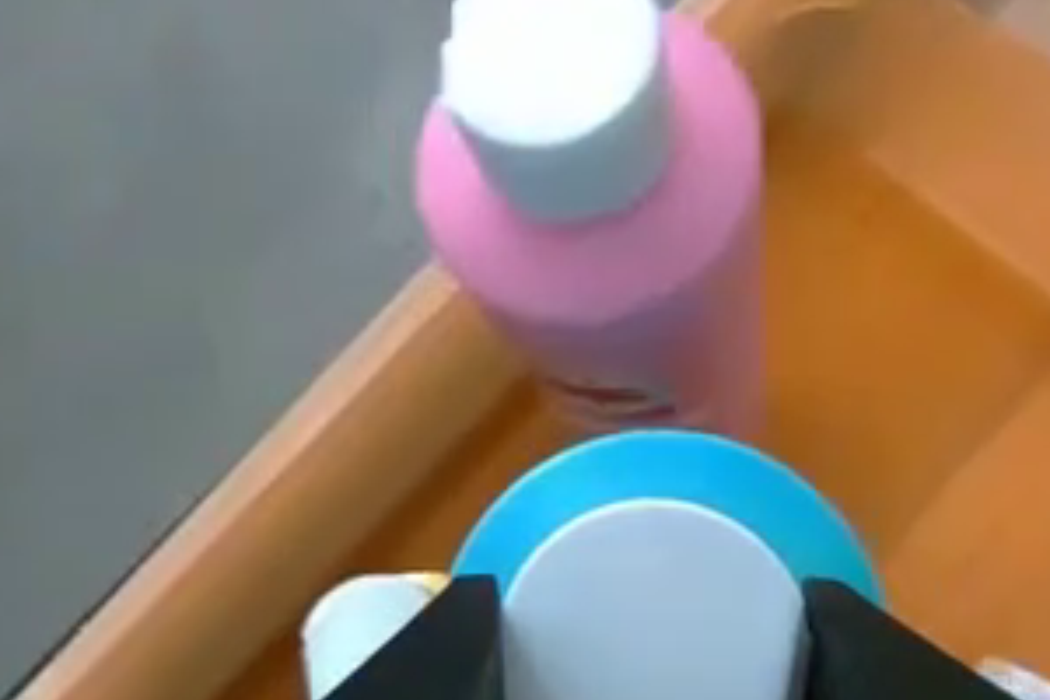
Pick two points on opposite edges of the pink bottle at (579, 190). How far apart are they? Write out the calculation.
True size ≈ 4.6 cm
Edge pixels: (418, 190), (757, 190)
Size in pixels = 757 - 418 = 339 px
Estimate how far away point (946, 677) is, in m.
0.084
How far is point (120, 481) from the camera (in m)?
1.266
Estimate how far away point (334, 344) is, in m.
1.250
